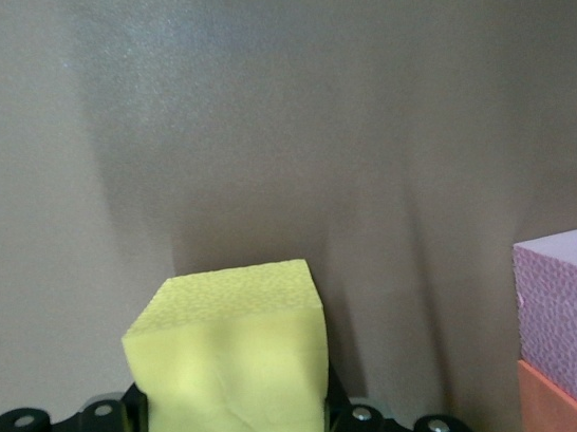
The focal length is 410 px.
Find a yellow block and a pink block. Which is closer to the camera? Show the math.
Yellow block: pixel (226, 350), depth ≈ 11.8 cm
Pink block: pixel (557, 267), depth ≈ 16.1 cm
Compare the depths: 11.8 < 16.1
Closer to the camera: yellow block
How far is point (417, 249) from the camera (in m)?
0.186
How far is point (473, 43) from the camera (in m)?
0.170
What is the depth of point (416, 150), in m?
0.178
